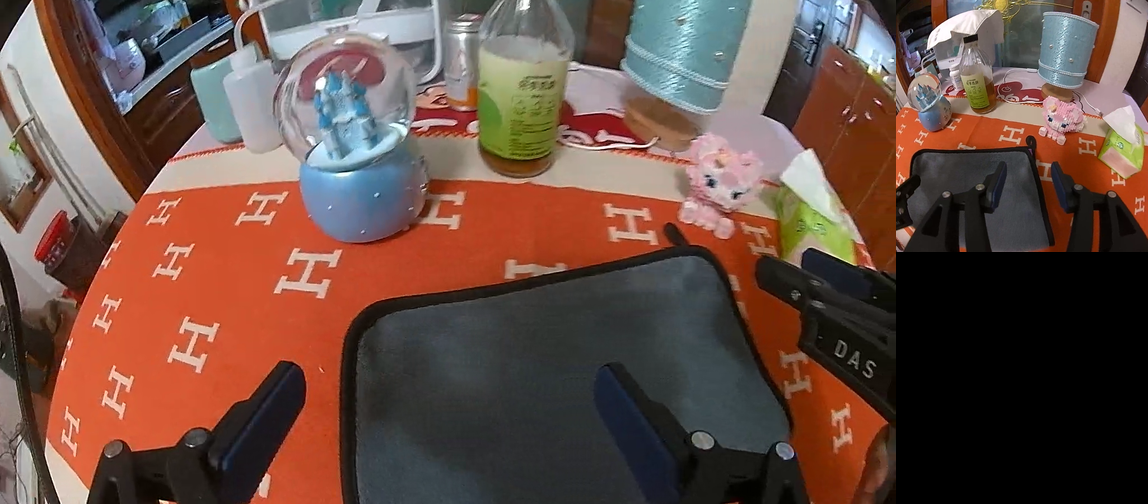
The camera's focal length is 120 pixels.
Query: Find the real distance, not the image one, between the blue lamp located at 1063,56 and the pink brick toy located at 1060,120. Report lengths in mm. Just the number.
Result: 147
Query: Guess how far the green tissue pack located at 1123,151 is from the lens. Report lengths in mm. Just the number.
Result: 160
Query: Calculate the distance from the green tissue pack located at 1123,151 to point 1019,168. Report lengths in mm. Just the number.
Result: 202
